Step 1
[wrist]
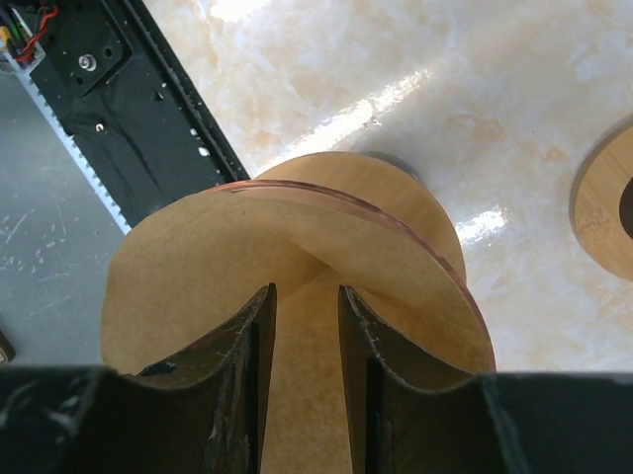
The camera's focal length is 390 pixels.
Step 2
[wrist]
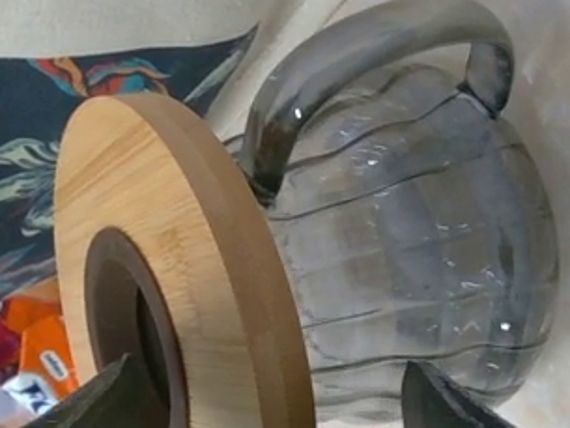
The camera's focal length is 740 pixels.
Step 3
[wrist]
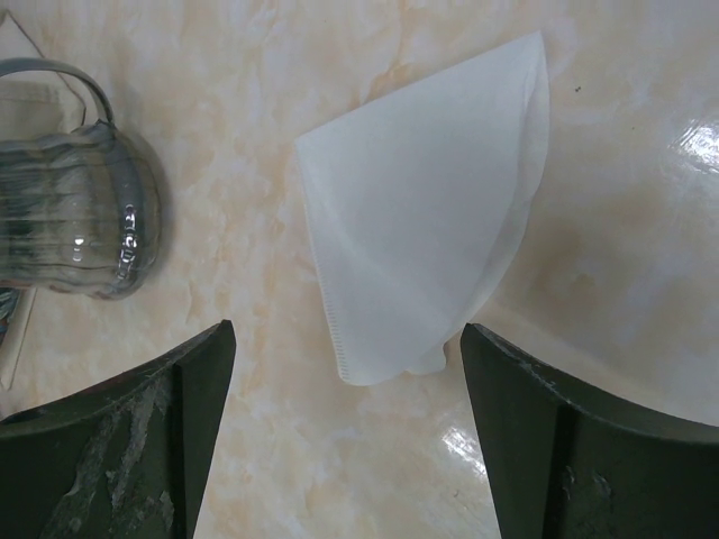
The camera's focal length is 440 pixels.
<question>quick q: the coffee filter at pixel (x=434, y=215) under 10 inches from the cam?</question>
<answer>Yes.</answer>
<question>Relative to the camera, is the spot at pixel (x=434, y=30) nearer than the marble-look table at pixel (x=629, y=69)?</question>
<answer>No.</answer>
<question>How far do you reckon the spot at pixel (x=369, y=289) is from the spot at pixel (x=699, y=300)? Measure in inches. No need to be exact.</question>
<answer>5 inches.</answer>
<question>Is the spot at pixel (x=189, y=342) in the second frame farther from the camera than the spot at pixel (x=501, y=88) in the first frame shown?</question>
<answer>No.</answer>
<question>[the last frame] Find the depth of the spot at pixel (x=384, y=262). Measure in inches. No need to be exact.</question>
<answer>7 inches.</answer>
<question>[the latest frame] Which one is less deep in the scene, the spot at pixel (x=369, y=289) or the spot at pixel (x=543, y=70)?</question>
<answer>The spot at pixel (x=543, y=70).</answer>
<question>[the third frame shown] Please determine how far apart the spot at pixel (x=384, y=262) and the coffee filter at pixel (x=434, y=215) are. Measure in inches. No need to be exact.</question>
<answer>1 inch.</answer>
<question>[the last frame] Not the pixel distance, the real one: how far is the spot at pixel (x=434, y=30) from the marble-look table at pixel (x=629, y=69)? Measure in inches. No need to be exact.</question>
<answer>3 inches.</answer>
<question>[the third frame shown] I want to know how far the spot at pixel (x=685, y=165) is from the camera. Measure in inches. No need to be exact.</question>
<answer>5 inches.</answer>
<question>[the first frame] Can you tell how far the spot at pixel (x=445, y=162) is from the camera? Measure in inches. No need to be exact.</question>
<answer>11 inches.</answer>
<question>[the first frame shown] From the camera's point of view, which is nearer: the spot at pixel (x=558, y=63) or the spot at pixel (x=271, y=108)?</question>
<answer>The spot at pixel (x=558, y=63).</answer>
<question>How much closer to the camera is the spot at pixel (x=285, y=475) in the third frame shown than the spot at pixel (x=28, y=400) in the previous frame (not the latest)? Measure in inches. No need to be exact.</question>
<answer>9 inches.</answer>
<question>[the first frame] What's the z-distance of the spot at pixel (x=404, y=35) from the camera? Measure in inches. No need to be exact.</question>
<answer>10 inches.</answer>
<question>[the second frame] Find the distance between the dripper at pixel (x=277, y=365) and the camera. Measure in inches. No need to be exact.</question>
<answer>5 inches.</answer>
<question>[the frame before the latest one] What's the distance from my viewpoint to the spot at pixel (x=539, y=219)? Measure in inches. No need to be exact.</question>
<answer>7 inches.</answer>
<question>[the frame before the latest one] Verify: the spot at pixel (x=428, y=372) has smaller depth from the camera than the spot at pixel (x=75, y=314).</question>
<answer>Yes.</answer>
